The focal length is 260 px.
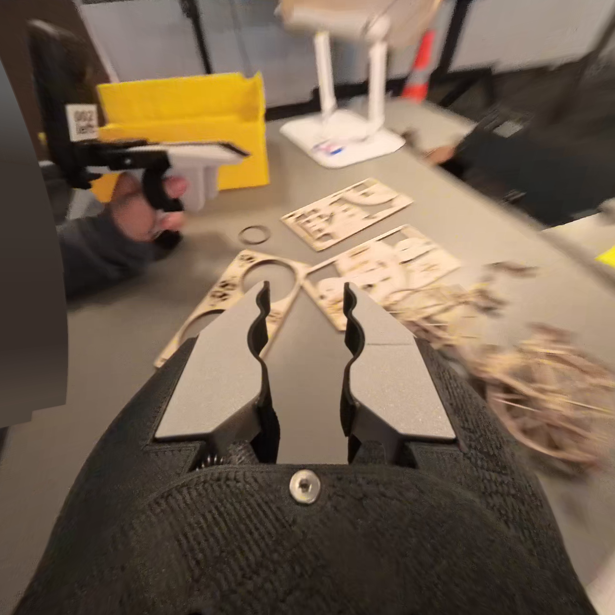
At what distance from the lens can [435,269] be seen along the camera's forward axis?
0.969 ft

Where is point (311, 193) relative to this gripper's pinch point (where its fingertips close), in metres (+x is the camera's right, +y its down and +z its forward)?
(0.006, -0.165, 0.251)

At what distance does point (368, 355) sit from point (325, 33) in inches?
21.81

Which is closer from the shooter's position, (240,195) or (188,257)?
(188,257)

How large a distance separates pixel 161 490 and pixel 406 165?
526 mm

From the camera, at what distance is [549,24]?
267.4 cm

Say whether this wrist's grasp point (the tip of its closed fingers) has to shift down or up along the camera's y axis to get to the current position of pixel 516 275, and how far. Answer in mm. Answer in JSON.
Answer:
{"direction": "up", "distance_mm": 22}

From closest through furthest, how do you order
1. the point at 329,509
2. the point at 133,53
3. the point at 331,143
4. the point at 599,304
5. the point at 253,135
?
the point at 329,509
the point at 599,304
the point at 253,135
the point at 331,143
the point at 133,53

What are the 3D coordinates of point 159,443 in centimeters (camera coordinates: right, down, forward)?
(-3.5, 3.2, 6.2)

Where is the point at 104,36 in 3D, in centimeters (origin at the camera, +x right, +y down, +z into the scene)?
(-143.5, -191.5, 182.4)

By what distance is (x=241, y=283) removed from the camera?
0.299 metres

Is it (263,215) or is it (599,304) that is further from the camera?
(263,215)

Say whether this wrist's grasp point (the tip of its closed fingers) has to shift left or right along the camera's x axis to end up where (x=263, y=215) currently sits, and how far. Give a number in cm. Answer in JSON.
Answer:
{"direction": "left", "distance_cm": 6.3}

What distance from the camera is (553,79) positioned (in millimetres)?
2762

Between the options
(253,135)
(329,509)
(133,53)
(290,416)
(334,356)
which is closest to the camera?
(329,509)

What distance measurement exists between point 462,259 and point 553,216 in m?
0.210

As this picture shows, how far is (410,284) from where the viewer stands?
11.23 inches

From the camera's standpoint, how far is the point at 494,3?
7.873 ft

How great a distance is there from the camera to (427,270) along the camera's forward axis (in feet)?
0.968

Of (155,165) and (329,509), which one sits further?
(155,165)

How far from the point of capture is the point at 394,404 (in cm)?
7.0

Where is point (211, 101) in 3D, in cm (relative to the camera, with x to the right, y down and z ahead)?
(-17.8, -38.0, 47.6)

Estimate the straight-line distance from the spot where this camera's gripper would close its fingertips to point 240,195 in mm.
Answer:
321

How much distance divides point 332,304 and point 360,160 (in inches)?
12.79

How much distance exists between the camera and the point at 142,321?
0.893 feet

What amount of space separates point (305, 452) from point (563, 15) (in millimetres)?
4762

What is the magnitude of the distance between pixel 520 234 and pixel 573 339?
0.155 m
